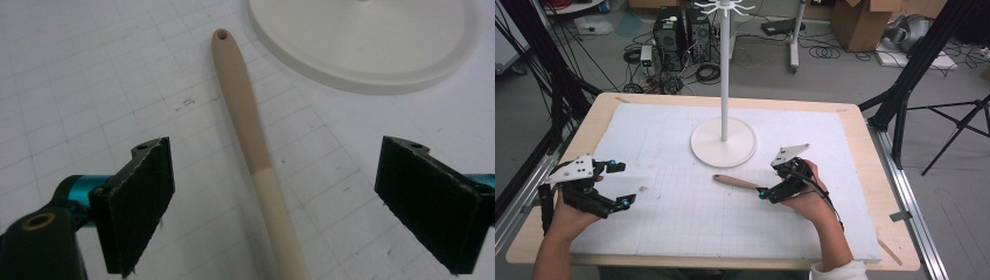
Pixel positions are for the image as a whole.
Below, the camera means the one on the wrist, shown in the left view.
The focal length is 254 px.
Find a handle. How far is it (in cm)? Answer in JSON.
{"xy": [251, 134], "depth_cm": 16.5}
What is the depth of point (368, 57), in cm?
20.0
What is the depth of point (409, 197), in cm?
8.4
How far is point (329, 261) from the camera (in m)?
0.15
